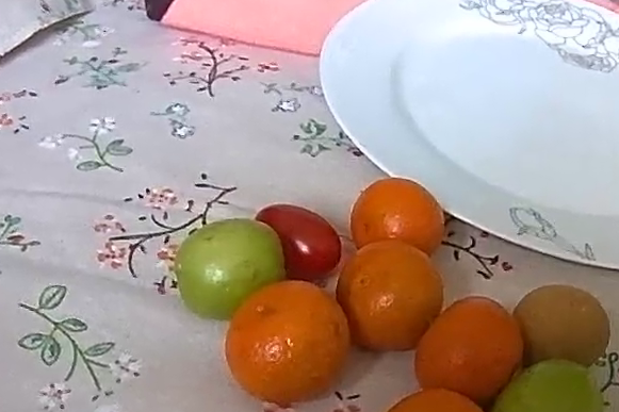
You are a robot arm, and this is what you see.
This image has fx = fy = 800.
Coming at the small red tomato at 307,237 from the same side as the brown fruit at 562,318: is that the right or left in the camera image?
right
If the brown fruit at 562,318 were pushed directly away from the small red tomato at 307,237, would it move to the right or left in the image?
right
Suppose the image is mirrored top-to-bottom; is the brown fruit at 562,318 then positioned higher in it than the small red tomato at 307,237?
yes
